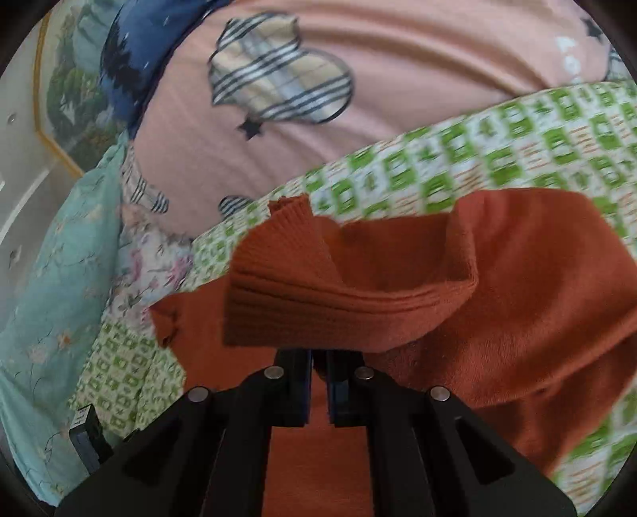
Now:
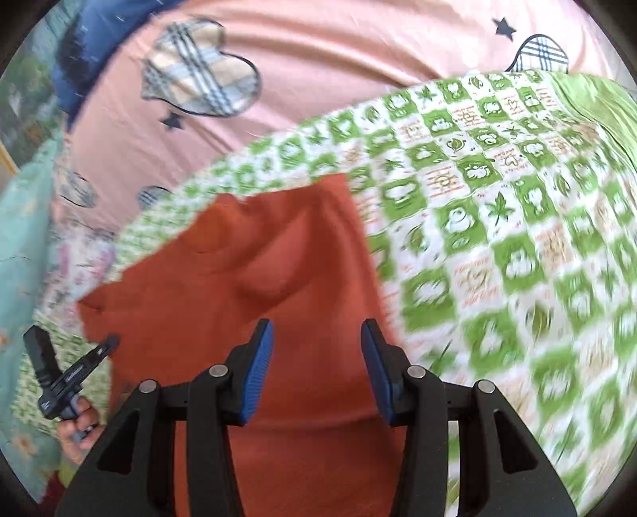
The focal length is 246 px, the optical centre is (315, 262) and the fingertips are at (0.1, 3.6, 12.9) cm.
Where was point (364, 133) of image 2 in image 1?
[481, 153]
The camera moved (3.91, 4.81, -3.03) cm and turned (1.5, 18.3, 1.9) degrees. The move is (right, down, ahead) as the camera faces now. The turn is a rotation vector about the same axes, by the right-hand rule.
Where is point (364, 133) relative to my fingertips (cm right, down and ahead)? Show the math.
In image 1: (481, 153)
Lens distortion: too large to triangulate
Depth ≈ 27.4 cm
Right of the camera ≈ 6.1 cm
Down from the camera ≈ -16.2 cm
Offset = (right, down, depth) − fingertips = (6.1, -16.2, 27.4) − (0.1, 3.6, 12.9) = (6.0, -19.8, 14.5) cm
Between the fingers? no
